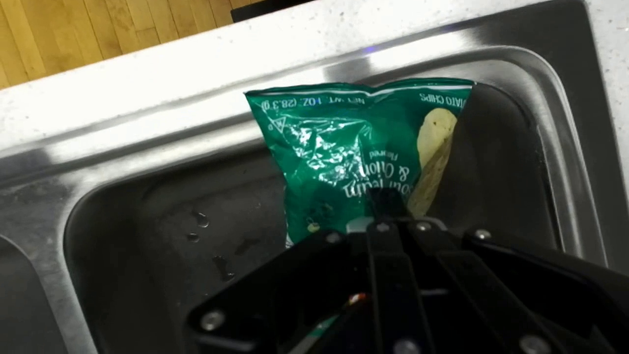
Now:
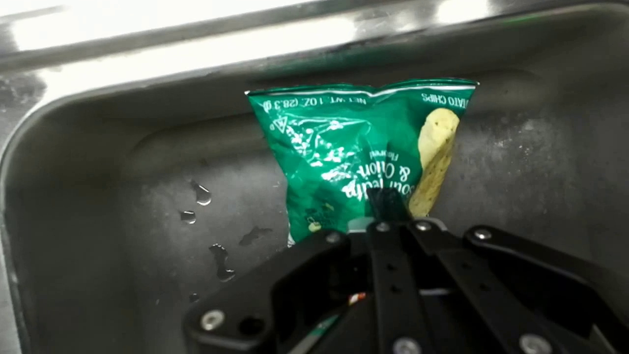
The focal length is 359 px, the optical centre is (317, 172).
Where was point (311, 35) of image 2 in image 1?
hidden
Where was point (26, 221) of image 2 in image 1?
[85, 268]
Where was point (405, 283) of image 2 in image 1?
on the gripper
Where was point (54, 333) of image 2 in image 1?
[115, 339]
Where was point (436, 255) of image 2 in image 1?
on the gripper
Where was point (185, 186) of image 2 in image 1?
[188, 214]
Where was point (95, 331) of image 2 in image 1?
[139, 333]
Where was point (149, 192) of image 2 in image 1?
[160, 223]
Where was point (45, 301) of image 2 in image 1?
[106, 319]
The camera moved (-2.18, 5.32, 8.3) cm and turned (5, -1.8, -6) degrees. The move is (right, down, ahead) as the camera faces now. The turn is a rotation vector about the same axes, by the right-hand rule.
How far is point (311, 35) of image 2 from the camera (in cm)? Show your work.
Same point in image 1: hidden, so can't triangulate
Estimated depth ≈ 17.5 cm
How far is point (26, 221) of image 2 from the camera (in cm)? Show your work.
Same point in image 1: (85, 268)
Lens distortion: small
With the camera's turn undone = (85, 268) rotated by (-5, 1.8, 6) degrees = (85, 275)
Disparity in x = 85 - 26 = 59 px
Pixels from centre = 85 - 317 = -232 px
Depth = (focal length · move right - pixels from centre · move ahead) / disparity = (359 · (-2.18) - (-232) · 8.3) / 59 = (-782.62 - (-1925.6)) / 59 = 1142.98 / 59 = 19.4 cm
